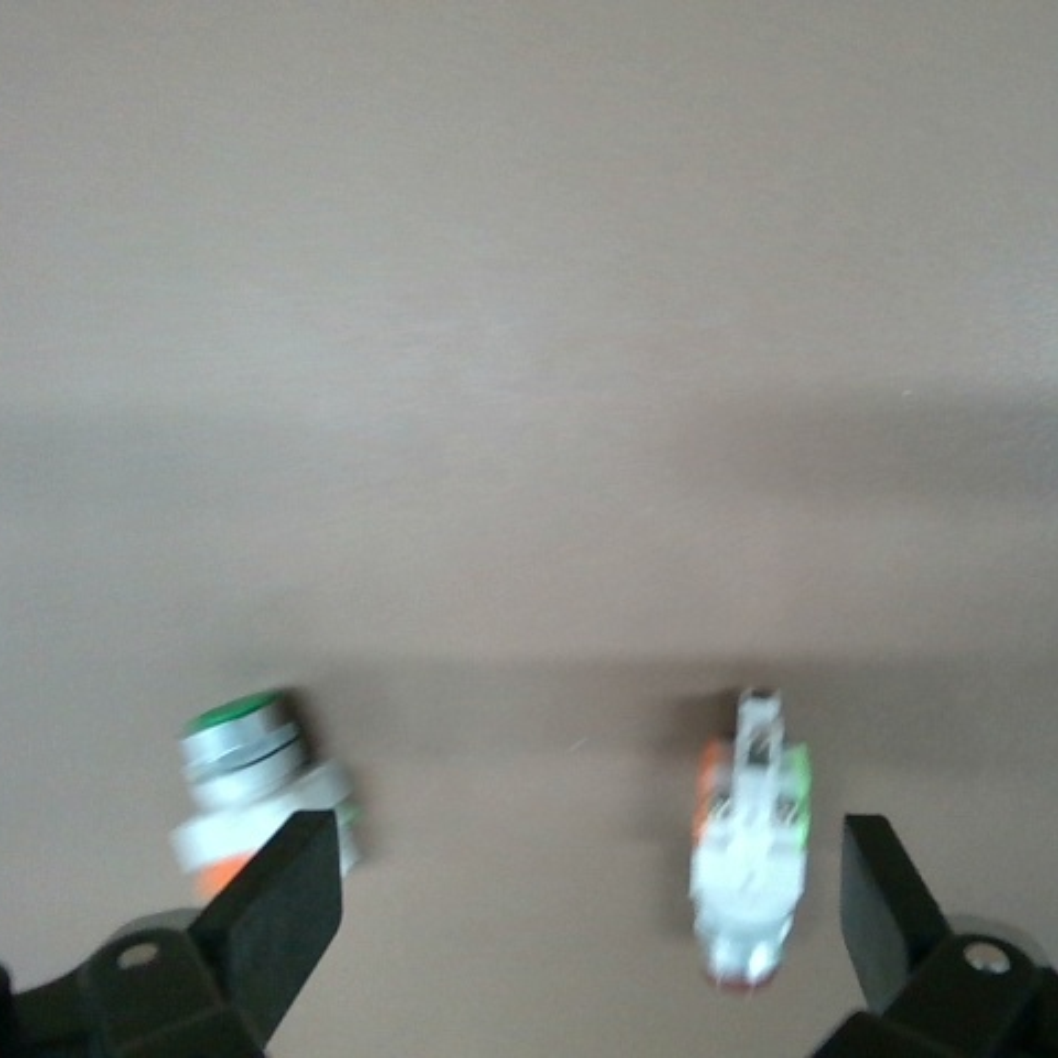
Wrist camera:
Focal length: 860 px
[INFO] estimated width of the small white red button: 3 cm
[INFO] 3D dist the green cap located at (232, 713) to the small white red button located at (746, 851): 16 cm
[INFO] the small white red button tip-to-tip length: 9 cm
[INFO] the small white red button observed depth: 24 cm
